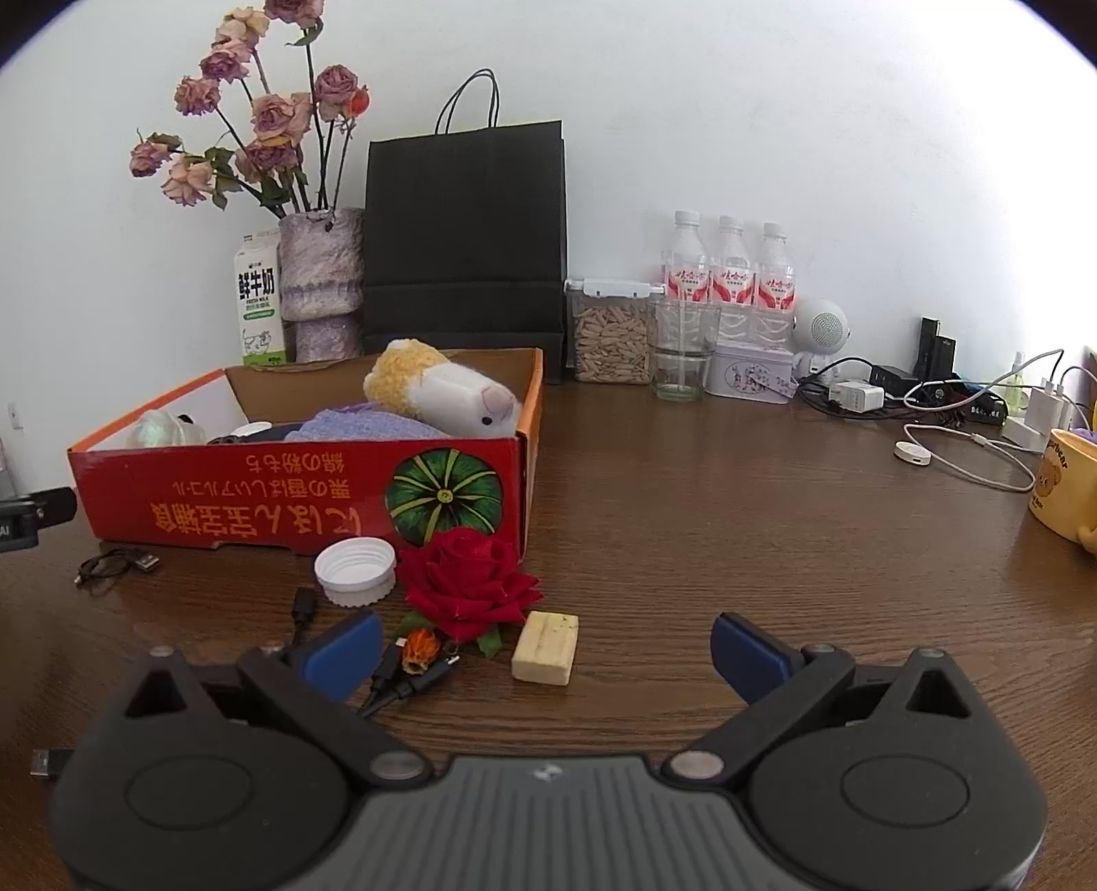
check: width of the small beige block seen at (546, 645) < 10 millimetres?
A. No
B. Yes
A
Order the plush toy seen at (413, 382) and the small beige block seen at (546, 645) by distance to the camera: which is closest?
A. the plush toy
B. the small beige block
B
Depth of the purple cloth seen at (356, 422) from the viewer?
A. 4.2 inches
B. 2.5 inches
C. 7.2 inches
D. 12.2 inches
D
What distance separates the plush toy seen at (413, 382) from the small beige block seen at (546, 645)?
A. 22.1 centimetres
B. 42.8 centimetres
A
